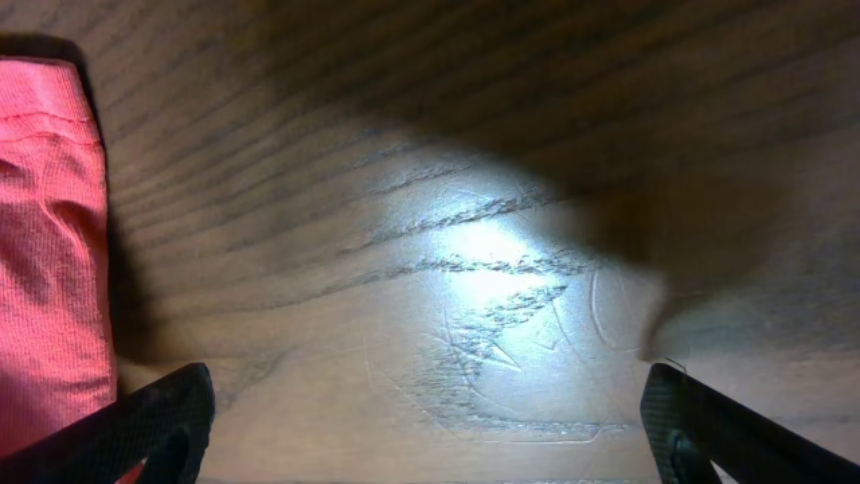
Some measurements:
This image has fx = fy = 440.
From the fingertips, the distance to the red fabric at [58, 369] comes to 4.0 inches.
